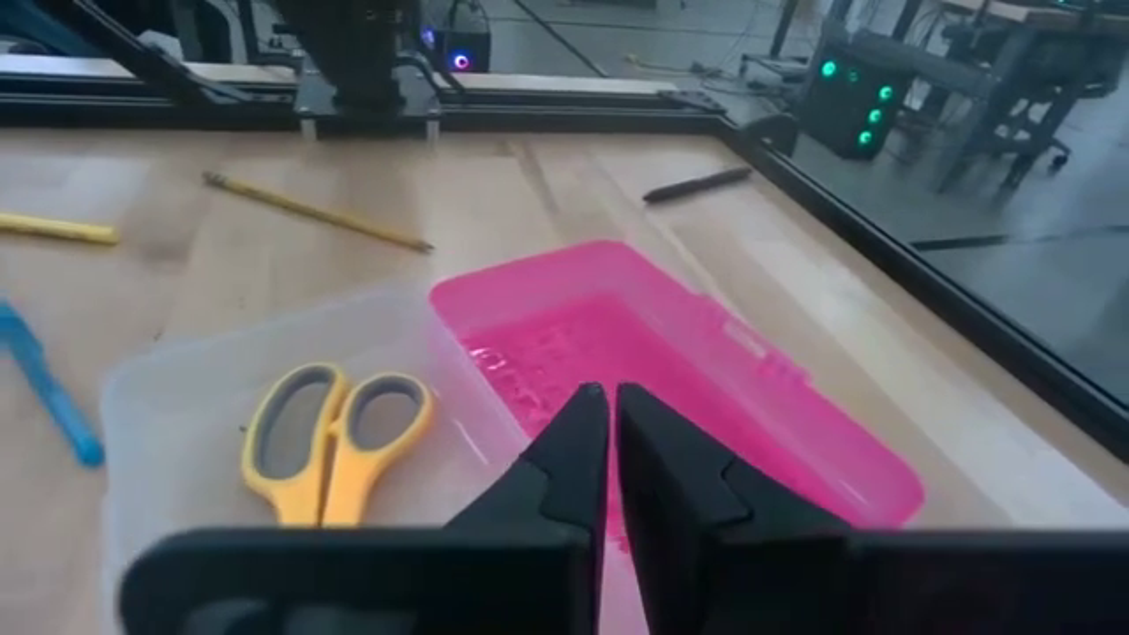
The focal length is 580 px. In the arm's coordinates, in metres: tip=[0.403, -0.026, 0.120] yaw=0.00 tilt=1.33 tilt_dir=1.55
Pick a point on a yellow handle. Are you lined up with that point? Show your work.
Yellow handle: at (362, 464)
Going straight down, the gripper lands: below the image
Gap right in the image ≈ -0.080 m
Gap up in the image ≈ 0.074 m
Image right, in the arm's axes = (cos(yaw), sin(yaw)) = (cos(0.00), sin(0.00)) = (1.000, 0.000)
Image up, in the arm's axes = (-sin(yaw), cos(yaw)) = (0.000, 1.000)
Move = gap right × image right + gap up × image up = -0.080 × (1.000, 0.000) + 0.074 × (0.000, 1.000) = (-0.080, 0.074) m
Goal = tip + move = (0.403, -0.026) + (-0.080, 0.074) = (0.323, 0.048) m
Length of the move = √((-0.080)² + 0.074²) = 0.109 m
Lined up (within 0.02 m)? 0.109 ≥ 0.02, so no
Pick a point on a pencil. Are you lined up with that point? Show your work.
Pencil: at (233, 186)
Going straight down, the gripper lands: below the image
Gap right in the image ≈ -0.240 m
Gap up in the image ≈ 0.314 m
Image right, in the arm's axes = (cos(yaw), sin(yaw)) = (cos(0.00), sin(0.00)) = (1.000, 0.000)
Image up, in the arm's axes = (-sin(yaw), cos(yaw)) = (0.000, 1.000)
Move = gap right × image right + gap up × image up = -0.240 × (1.000, 0.000) + 0.314 × (0.000, 1.000) = (-0.240, 0.314) m
Goal = tip + move = (0.403, -0.026) + (-0.240, 0.314) = (0.163, 0.288) m
Length of the move = √((-0.240)² + 0.314²) = 0.395 m
Lined up (within 0.02 m)? 0.395 ≥ 0.02, so no
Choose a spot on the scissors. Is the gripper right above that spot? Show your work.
Scissors: at (320, 494)
Going straight down, the gripper lands: below the image
Gap right in the image ≈ -0.093 m
Gap up in the image ≈ 0.062 m
Image right, in the arm's axes = (cos(yaw), sin(yaw)) = (cos(0.00), sin(0.00)) = (1.000, 0.000)
Image up, in the arm's axes = (-sin(yaw), cos(yaw)) = (0.000, 1.000)
Move = gap right × image right + gap up × image up = -0.093 × (1.000, 0.000) + 0.062 × (0.000, 1.000) = (-0.093, 0.062) m
Goal = tip + move = (0.403, -0.026) + (-0.093, 0.062) = (0.310, 0.036) m
Length of the move = √((-0.093)² + 0.062²) = 0.112 m
Lined up (within 0.02 m)? 0.112 ≥ 0.02, so no
